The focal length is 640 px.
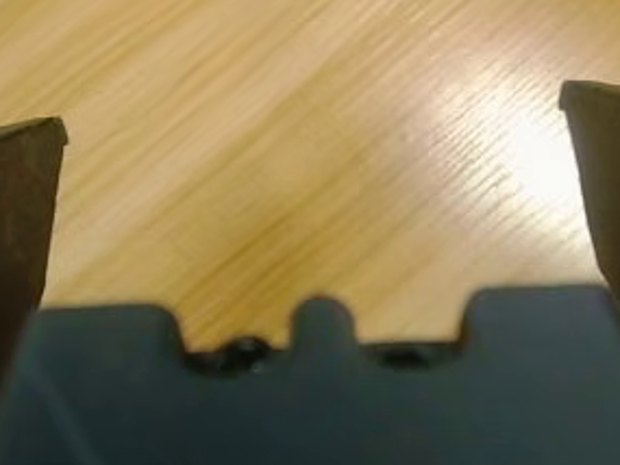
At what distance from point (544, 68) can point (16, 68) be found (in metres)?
0.180

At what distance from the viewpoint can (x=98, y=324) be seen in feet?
0.194

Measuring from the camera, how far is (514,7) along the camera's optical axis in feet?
0.725

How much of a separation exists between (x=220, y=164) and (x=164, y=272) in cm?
4.0

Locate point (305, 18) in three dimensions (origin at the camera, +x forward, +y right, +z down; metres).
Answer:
(0.216, -0.001, -0.074)

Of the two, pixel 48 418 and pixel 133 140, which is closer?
pixel 48 418

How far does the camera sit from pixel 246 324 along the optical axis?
21.6 centimetres

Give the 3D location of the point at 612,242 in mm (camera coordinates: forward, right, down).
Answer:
(107, 50, 1)

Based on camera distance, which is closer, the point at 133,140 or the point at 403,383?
the point at 403,383

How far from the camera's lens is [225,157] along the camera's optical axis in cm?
21.5

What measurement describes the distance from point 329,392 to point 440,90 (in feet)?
0.601

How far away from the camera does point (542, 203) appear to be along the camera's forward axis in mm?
222

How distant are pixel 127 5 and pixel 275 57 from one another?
53 millimetres

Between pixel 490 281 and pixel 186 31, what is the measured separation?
13.4 cm

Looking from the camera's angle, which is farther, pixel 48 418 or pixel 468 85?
pixel 468 85

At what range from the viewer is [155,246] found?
213 millimetres

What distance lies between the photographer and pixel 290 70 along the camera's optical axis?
8.50 inches

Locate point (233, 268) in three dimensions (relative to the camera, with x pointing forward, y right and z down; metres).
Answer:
(0.215, -0.025, 0.012)

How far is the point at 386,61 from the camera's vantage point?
218 millimetres

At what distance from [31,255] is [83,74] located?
11.9 cm

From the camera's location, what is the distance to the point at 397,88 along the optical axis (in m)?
0.219
